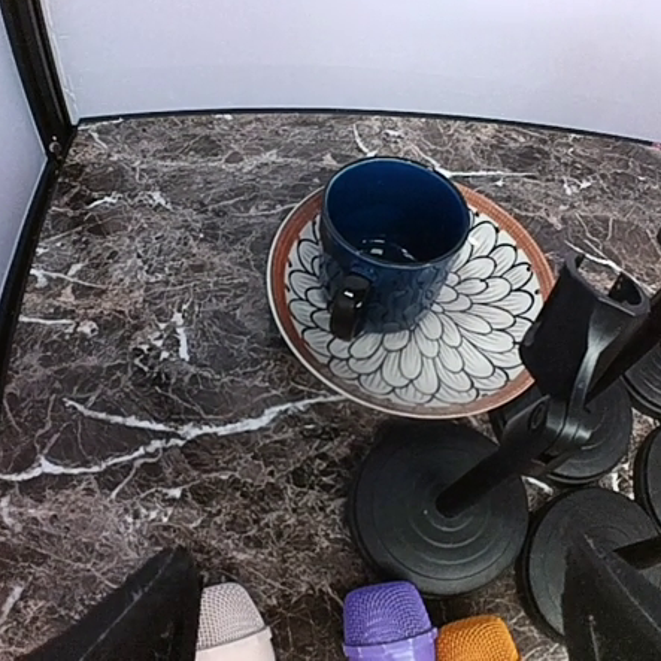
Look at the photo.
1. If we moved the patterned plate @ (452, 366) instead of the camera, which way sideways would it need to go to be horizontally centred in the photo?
Left
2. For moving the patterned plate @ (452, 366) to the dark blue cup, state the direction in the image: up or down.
Up
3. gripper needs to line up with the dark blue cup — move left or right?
Right
